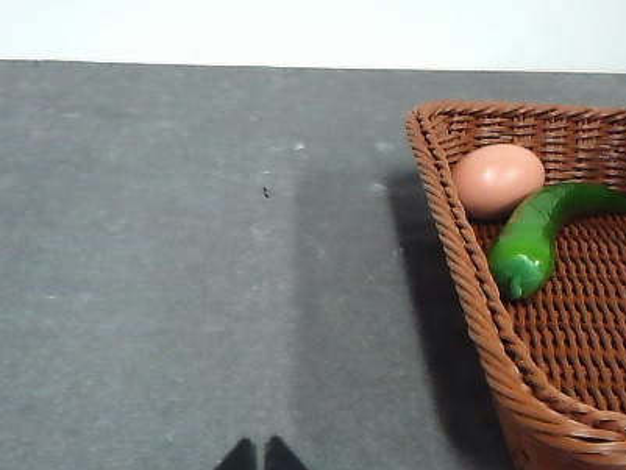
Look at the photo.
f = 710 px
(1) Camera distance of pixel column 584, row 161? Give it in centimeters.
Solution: 46.6 cm, roughly.
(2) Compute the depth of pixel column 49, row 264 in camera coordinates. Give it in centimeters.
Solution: 38.4 cm or so.
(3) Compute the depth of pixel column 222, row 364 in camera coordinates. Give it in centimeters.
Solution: Around 32.0 cm.
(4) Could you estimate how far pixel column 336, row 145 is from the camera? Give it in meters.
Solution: Pixel column 336, row 145 sits about 0.560 m away.
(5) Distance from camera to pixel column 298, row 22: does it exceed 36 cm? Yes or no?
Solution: yes
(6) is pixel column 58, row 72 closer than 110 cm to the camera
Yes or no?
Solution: yes
